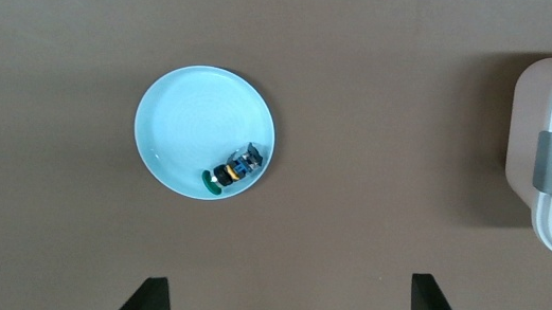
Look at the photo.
Q1. Does the end effector need a leftward or rightward shift to align with the blue plate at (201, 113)?
A1. Left.

Q2. Give me the depth of the blue plate. Measure in metres.
A2. Roughly 0.554 m.

